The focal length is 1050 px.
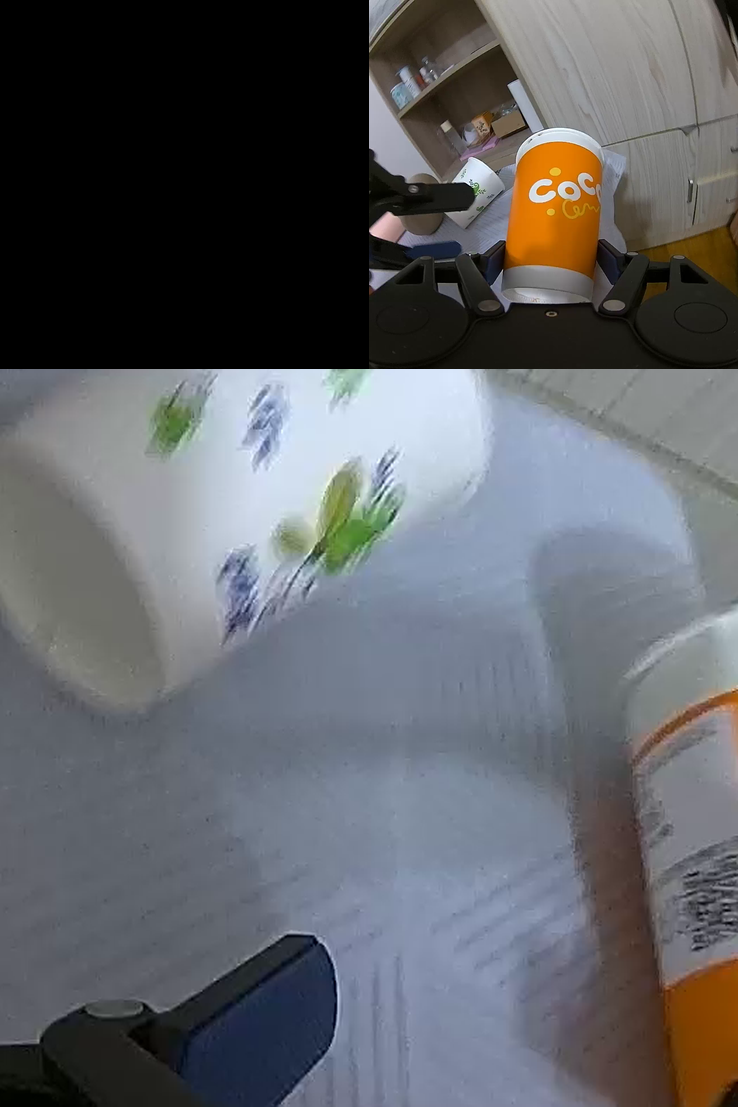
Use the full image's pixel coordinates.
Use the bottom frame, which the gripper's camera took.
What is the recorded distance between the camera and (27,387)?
0.207m

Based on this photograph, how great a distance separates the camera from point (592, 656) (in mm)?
254

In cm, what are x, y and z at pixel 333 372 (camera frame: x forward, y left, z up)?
(16.6, 0.8, 6.0)

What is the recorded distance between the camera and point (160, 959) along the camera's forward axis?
0.556 ft

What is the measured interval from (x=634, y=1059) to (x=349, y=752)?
0.084 m

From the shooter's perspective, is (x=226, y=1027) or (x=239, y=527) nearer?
(x=226, y=1027)

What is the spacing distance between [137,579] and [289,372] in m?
0.043

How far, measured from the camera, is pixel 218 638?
0.164m

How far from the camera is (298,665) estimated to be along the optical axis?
0.211 meters

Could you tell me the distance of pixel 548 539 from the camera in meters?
0.267

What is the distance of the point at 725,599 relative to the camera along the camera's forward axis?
0.652 meters

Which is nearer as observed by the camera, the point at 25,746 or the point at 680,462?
the point at 25,746

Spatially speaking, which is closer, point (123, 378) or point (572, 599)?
point (123, 378)

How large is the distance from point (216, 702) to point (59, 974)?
0.061m

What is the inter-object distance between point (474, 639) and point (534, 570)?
3.4 cm

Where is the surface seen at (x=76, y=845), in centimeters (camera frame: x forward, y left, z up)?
(17.2, 5.0, -1.8)

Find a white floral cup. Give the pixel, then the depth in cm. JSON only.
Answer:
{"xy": [235, 524], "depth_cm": 15.6}

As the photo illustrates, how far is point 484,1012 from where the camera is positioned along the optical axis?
193 millimetres
